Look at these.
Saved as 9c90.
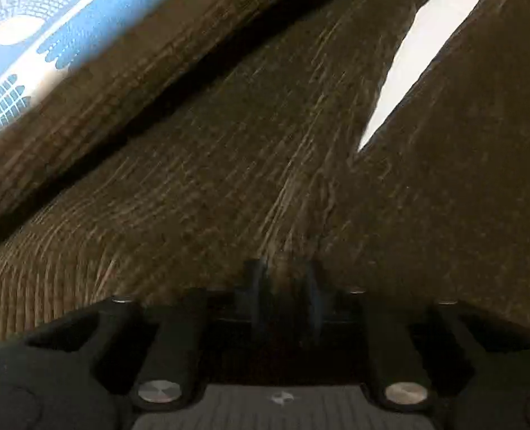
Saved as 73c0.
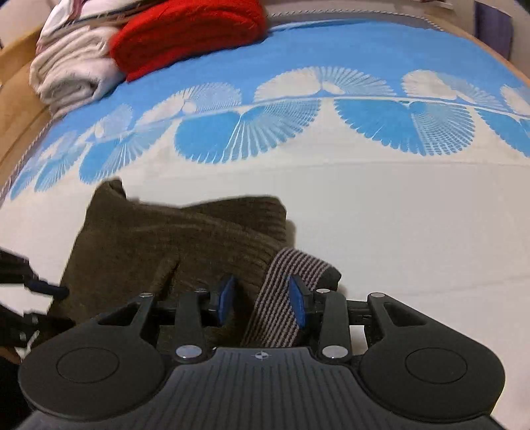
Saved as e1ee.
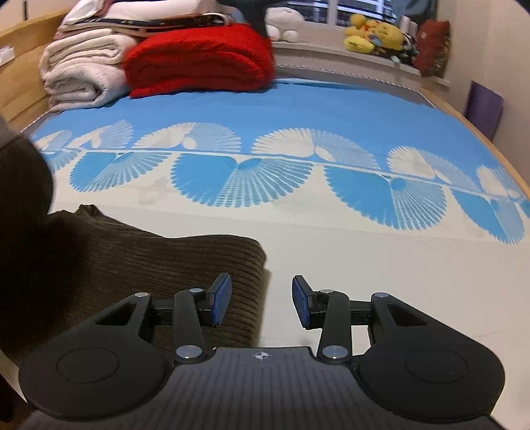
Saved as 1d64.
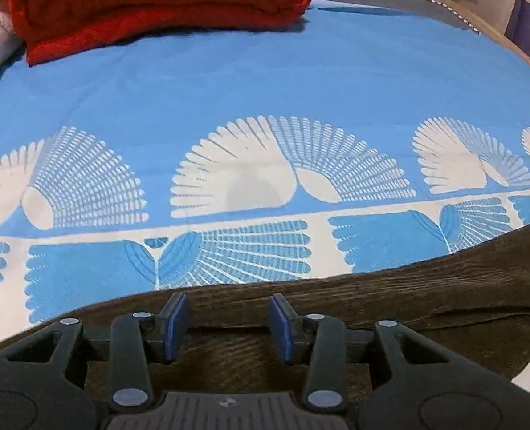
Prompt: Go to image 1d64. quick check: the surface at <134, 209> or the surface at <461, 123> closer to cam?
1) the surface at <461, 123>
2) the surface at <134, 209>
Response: 2

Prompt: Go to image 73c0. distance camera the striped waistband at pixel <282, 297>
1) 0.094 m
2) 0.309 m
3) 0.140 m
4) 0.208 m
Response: 3

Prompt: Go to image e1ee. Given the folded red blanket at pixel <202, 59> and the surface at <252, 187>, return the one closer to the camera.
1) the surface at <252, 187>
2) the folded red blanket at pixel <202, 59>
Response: 1

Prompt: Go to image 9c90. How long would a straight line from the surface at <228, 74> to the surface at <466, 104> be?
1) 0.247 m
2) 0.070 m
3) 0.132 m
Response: 3

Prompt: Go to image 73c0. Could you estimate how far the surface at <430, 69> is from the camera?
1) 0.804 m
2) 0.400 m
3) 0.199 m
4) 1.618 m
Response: 2

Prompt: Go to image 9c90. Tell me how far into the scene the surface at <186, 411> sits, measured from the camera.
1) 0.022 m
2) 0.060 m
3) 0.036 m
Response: 2

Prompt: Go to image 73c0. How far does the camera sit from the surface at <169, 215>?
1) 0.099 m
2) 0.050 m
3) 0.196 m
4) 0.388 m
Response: 3

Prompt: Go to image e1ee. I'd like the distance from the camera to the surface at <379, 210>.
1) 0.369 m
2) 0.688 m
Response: 1

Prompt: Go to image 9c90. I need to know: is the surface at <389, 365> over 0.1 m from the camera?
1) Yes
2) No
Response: 2

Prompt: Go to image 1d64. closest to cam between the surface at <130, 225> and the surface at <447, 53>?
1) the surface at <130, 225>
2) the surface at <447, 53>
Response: 1

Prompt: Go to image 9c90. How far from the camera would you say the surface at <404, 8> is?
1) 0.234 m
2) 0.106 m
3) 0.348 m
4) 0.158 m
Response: 1

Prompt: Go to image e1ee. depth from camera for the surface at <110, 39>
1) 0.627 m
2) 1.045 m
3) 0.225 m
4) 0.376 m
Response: 1

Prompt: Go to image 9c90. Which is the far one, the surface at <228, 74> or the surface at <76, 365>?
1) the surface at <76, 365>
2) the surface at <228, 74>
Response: 2

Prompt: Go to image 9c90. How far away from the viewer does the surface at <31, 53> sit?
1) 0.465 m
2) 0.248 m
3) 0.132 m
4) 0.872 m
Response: 2

